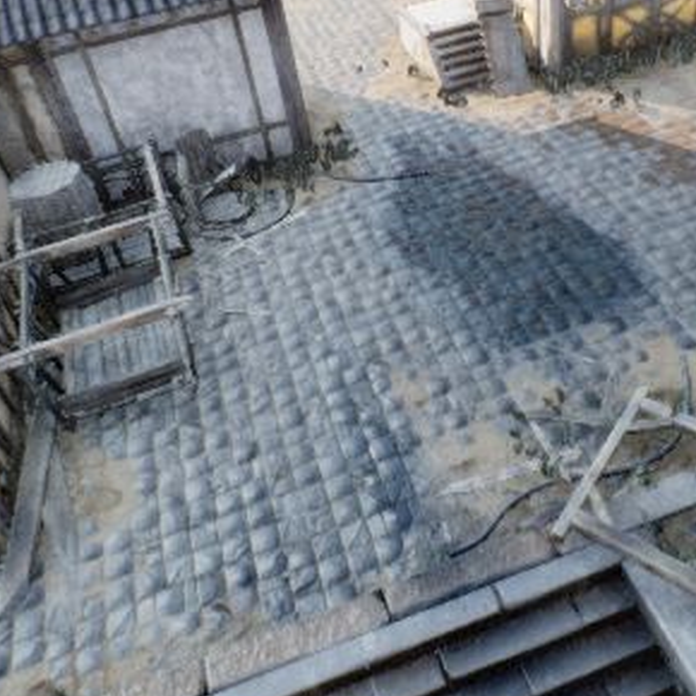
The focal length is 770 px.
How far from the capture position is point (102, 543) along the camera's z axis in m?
7.36

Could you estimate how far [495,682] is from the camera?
20.7 ft

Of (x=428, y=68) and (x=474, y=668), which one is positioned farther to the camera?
(x=428, y=68)

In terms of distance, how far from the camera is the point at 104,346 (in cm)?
900

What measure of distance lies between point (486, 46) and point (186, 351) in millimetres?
7220

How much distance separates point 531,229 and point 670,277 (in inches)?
70.6

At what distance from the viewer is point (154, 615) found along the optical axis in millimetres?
6799

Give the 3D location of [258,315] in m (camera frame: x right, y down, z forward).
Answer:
(-1.03, -0.44, 9.13)

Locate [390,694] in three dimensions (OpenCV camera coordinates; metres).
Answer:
(0.34, 2.51, 6.20)

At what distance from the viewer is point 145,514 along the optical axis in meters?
7.49

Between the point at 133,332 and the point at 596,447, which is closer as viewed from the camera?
the point at 596,447

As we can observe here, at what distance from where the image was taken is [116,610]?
6891 mm

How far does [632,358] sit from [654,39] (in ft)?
23.3

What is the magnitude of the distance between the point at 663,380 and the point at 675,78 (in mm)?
6412

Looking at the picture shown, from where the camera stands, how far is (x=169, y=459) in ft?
25.9

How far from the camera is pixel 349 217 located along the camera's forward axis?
1021 centimetres

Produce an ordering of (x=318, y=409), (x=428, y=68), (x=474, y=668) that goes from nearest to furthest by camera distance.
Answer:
(x=474, y=668) → (x=318, y=409) → (x=428, y=68)

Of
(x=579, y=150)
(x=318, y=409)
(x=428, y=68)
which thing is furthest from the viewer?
(x=428, y=68)

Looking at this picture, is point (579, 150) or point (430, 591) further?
point (579, 150)

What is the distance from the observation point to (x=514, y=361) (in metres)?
7.99

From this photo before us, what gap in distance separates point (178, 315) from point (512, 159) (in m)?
5.42

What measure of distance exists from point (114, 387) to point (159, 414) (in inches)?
21.2

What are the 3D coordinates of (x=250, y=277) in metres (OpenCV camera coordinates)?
(-1.19, -0.95, 9.65)
